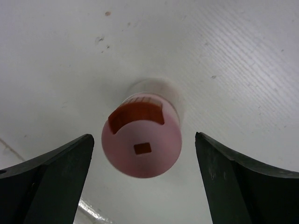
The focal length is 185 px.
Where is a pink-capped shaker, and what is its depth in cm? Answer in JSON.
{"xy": [141, 144], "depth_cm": 10.5}
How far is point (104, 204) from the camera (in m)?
0.24
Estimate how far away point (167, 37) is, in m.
0.19
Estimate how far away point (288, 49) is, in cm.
18.1
